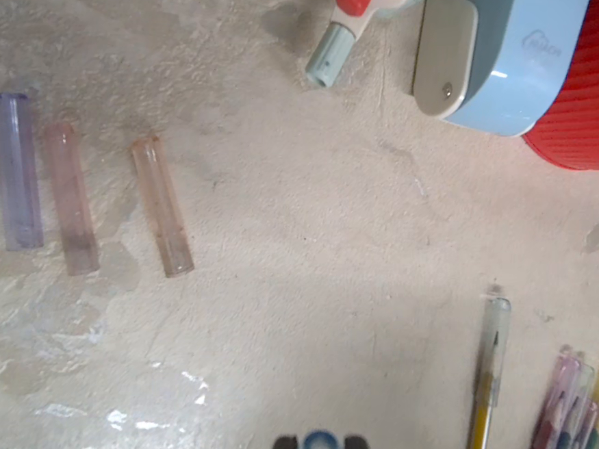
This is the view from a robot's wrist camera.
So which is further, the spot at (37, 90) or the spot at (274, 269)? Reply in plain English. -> That would be the spot at (274, 269).
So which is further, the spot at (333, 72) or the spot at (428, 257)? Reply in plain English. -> That would be the spot at (428, 257).
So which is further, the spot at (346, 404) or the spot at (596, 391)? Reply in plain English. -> That would be the spot at (596, 391).
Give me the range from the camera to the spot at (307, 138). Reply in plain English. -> It's 17.6 centimetres away.
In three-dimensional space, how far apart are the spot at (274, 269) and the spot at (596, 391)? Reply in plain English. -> My estimate is 18.8 centimetres.
